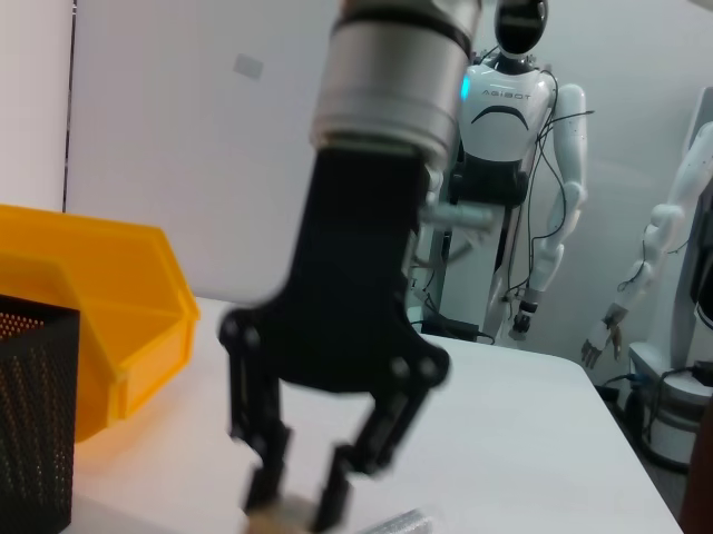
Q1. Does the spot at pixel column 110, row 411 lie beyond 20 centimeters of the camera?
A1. yes

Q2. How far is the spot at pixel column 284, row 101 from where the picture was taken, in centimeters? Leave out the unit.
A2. 73.9

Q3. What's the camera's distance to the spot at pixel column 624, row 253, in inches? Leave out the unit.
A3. 109.4

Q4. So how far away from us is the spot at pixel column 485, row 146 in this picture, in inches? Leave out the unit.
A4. 88.6

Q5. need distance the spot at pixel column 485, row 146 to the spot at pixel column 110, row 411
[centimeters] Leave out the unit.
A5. 202.0

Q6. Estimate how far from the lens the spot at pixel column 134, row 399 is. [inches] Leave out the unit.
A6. 15.9

